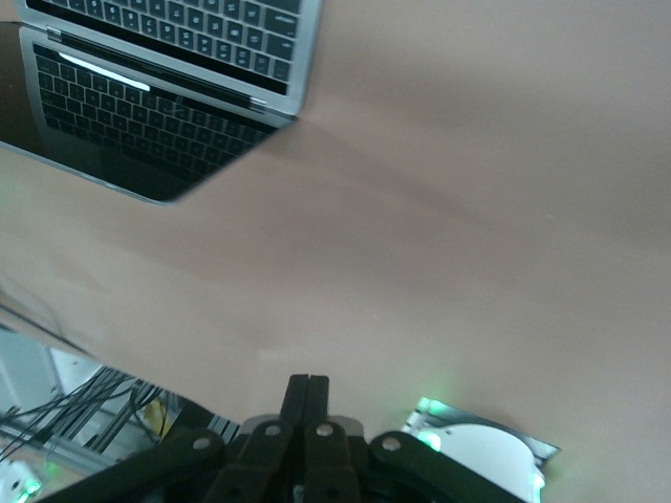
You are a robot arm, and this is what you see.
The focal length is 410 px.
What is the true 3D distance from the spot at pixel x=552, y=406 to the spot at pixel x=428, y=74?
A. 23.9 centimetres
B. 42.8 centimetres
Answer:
B
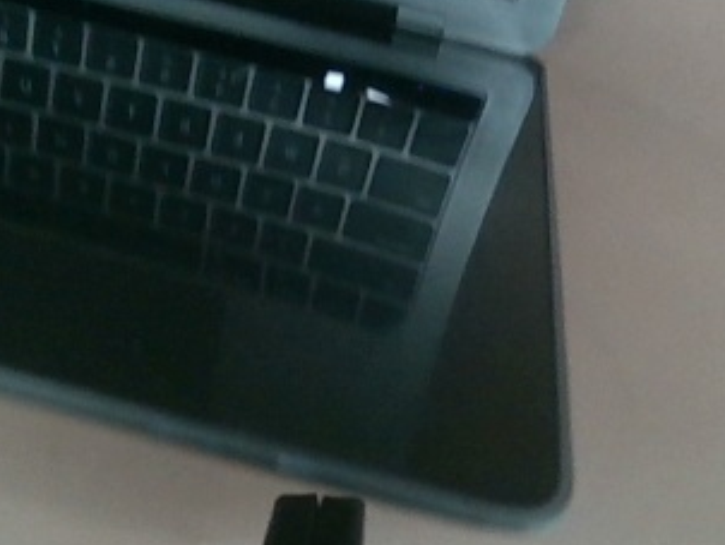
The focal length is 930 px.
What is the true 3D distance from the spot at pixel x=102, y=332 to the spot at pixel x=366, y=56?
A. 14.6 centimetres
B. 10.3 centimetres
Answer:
A
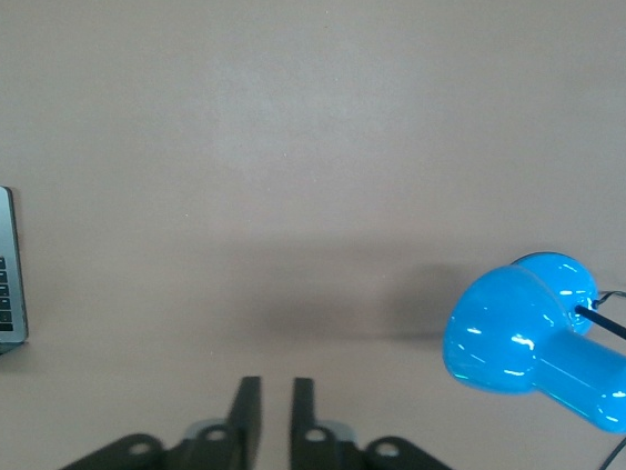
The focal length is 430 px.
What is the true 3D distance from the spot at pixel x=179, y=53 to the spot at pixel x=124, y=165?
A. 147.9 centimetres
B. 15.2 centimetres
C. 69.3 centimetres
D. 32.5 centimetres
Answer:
B
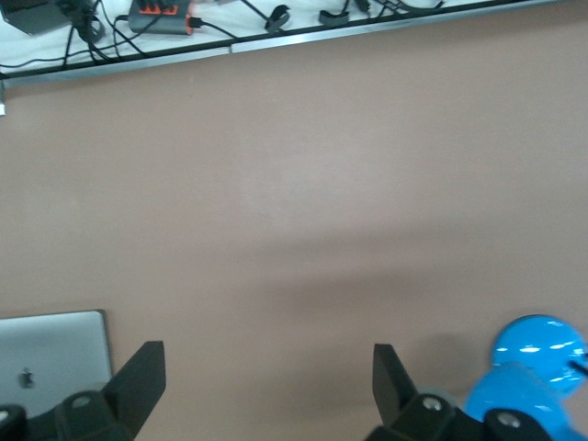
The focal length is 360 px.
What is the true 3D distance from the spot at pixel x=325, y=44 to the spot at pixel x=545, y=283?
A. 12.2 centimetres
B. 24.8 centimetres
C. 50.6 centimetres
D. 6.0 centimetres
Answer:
C
